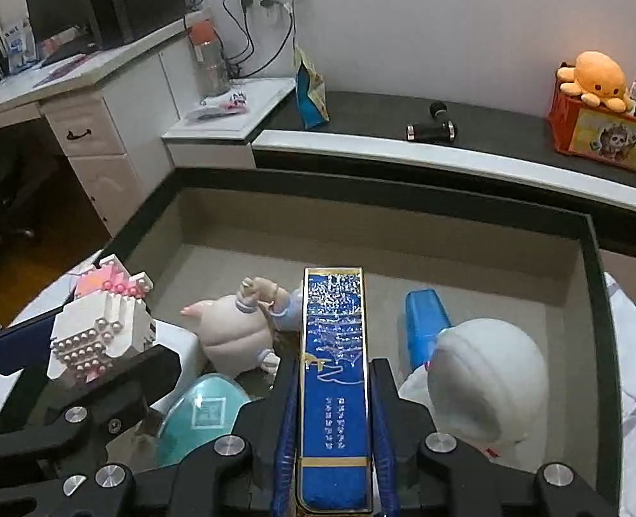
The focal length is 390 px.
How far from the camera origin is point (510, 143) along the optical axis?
2.897 ft

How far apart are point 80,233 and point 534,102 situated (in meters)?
1.81

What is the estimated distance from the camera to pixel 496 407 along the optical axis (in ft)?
0.36

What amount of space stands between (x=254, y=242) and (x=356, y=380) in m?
0.19

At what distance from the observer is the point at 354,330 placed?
11.3cm

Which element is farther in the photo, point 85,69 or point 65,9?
point 65,9

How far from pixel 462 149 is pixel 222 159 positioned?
0.64 m

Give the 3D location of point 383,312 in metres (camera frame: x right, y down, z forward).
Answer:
(0.038, 0.031, 0.225)

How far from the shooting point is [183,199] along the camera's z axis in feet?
0.90

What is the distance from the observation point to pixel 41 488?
6.0cm

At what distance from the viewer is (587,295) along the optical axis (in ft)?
0.56

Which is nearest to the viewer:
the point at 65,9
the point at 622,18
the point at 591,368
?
the point at 591,368

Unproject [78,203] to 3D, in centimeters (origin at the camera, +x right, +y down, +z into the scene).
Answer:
(-120.4, -28.4, 170.5)

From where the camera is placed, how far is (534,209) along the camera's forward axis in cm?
19.8

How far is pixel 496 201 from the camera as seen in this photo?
0.673ft

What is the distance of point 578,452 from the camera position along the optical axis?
131mm

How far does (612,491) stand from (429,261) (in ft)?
0.57

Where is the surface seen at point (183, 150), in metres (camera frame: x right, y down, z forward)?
(-0.391, -0.314, 1.071)

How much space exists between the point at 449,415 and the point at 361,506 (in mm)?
59

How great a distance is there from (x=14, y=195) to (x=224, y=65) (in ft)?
3.76

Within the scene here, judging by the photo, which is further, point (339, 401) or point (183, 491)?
point (339, 401)

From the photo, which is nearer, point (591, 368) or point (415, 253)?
point (591, 368)

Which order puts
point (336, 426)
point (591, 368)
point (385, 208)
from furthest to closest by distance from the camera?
point (385, 208) > point (591, 368) > point (336, 426)
